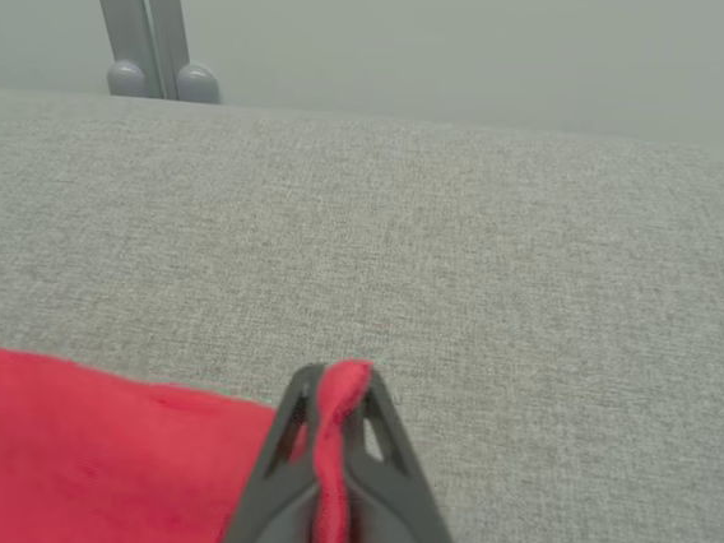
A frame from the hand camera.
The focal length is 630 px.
From the lens, the surface at (x=40, y=176) is about 24.9 cm away.
In the real scene, the surface at (x=40, y=176) and the surface at (x=363, y=134) are separated by 14.2 cm, point to point.
In this photo, of the surface at (x=181, y=534) and the surface at (x=662, y=162), the one closer to the camera is the surface at (x=181, y=534).
The camera is separated from the surface at (x=154, y=539) by 13.0 cm.
Along the camera's viewing axis, the surface at (x=137, y=357) is 18.0 cm out.
